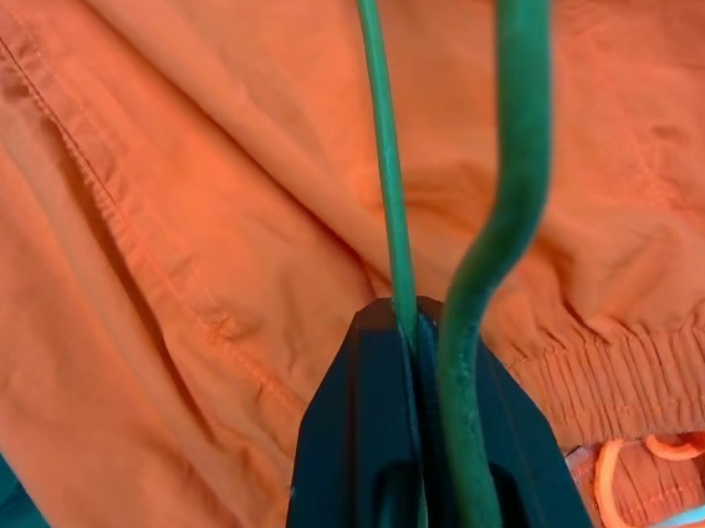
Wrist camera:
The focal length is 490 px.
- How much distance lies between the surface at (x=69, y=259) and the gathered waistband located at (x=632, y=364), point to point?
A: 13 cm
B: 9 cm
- A: 13 cm
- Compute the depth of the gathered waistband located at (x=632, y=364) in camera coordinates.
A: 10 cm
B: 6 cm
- A: 10 cm
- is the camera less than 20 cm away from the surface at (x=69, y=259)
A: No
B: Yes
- B: Yes
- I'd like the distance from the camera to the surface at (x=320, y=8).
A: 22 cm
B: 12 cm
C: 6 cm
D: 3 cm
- B: 12 cm
